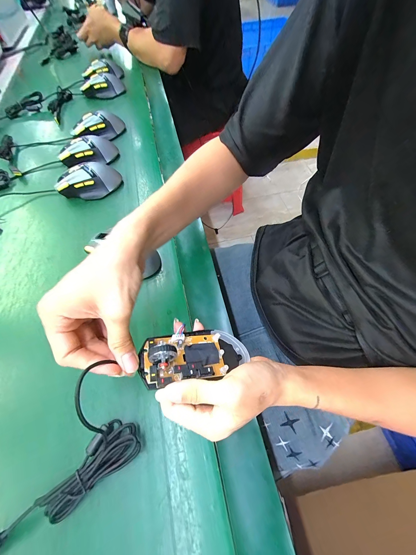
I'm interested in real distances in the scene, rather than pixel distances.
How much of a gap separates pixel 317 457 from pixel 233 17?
3.883 ft

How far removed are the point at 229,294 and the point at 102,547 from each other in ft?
1.155

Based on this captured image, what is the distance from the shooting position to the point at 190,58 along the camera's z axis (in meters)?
0.712

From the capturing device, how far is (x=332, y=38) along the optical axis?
185 mm

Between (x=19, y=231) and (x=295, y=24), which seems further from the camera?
(x=19, y=231)

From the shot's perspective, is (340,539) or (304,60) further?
(340,539)

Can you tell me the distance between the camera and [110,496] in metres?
0.221

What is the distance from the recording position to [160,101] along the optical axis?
609 mm

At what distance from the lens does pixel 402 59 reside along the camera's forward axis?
165mm

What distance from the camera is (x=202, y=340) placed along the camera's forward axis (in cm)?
24.3

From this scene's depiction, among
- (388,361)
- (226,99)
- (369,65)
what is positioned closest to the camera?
(369,65)

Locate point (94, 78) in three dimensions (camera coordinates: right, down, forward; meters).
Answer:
(-0.302, -0.531, 0.594)

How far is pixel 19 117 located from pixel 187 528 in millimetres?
878

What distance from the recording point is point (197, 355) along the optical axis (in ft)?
0.744

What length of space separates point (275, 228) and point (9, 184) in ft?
1.741

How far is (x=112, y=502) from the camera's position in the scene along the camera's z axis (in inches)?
8.63

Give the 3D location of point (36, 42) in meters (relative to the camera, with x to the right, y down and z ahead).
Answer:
(-0.599, -0.821, 0.781)

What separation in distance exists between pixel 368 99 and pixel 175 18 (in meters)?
0.754

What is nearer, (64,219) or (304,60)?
(304,60)

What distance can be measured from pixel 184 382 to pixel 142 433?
10.2 centimetres

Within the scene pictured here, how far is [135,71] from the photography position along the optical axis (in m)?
0.686

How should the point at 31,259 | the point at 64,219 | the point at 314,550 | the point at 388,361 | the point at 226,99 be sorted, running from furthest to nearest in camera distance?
1. the point at 226,99
2. the point at 314,550
3. the point at 64,219
4. the point at 31,259
5. the point at 388,361

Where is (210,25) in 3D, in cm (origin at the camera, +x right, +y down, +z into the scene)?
(0.7, -75.9, 67.3)
